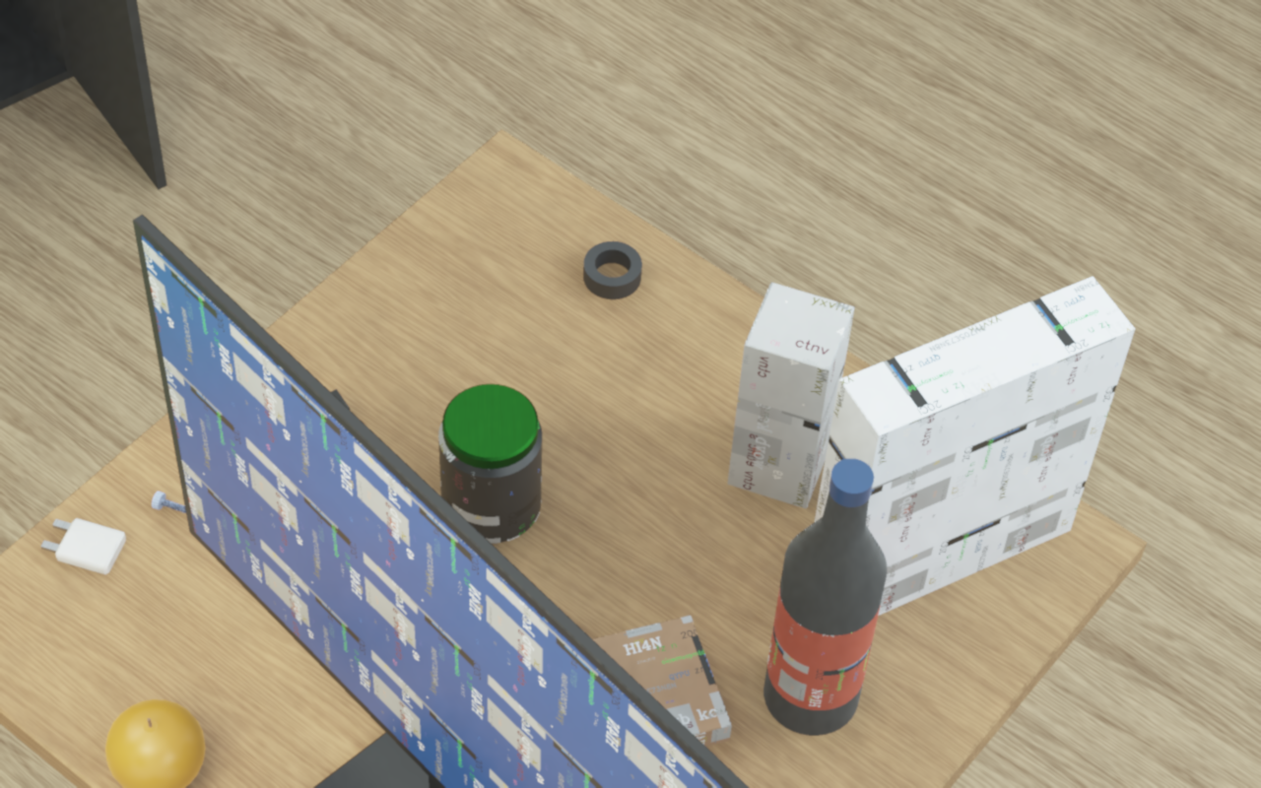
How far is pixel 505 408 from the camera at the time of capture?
2.003m

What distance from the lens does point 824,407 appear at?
1991mm

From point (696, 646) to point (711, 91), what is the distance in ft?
5.746

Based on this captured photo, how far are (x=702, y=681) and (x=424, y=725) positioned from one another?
0.957ft

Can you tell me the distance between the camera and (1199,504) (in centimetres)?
321.6

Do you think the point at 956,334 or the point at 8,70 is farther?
the point at 8,70

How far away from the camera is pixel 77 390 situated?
325.6 cm

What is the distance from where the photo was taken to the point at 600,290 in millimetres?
2220

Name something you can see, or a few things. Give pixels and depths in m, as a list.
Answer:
- bottle (827, 611): 1.827 m

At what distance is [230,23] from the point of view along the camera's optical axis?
3.662m

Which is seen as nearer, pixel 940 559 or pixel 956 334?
pixel 956 334

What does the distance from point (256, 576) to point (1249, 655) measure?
1.612 m

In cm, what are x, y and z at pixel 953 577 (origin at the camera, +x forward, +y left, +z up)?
(205.5, -26.3, -15.0)

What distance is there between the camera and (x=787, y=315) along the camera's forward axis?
1978 millimetres

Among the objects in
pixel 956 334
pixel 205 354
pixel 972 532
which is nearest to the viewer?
pixel 205 354

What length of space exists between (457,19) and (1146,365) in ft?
3.675

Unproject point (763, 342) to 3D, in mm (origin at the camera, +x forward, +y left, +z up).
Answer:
(1962, -104, 40)

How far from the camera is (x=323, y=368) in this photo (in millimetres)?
2169
